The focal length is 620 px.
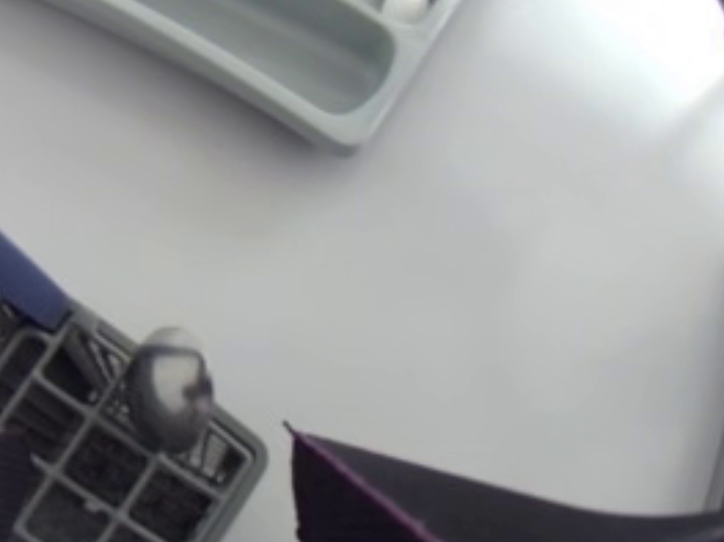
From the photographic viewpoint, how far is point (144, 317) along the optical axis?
0.882ft

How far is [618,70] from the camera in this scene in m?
0.413

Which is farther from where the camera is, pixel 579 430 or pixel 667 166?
pixel 667 166

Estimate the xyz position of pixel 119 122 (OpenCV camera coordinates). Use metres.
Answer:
(-0.124, -0.080, 0.303)

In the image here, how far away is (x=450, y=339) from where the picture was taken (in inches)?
11.87

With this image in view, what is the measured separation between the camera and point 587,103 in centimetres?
38.9

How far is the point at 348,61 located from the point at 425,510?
0.317 meters

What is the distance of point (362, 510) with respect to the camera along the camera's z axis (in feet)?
0.240

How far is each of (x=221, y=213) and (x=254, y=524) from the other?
0.483ft

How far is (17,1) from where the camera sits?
12.63 inches

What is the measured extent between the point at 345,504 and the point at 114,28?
1.049 feet

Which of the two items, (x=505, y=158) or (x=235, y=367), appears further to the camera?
(x=505, y=158)

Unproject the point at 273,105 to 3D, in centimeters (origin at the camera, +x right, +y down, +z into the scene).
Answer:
(-4.0, -7.9, 28.8)

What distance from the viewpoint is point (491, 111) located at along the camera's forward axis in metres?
0.364

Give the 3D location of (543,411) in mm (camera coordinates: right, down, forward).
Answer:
(94, 68, 301)

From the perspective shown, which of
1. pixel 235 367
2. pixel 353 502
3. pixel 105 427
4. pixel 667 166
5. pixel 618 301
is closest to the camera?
pixel 353 502

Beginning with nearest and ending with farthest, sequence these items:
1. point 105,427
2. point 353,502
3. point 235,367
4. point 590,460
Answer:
1. point 353,502
2. point 105,427
3. point 235,367
4. point 590,460

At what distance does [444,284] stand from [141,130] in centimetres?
17.4

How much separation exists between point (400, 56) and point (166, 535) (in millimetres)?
264

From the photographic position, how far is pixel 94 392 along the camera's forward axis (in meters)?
0.145

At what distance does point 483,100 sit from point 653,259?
141 millimetres

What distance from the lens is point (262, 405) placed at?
0.878 ft
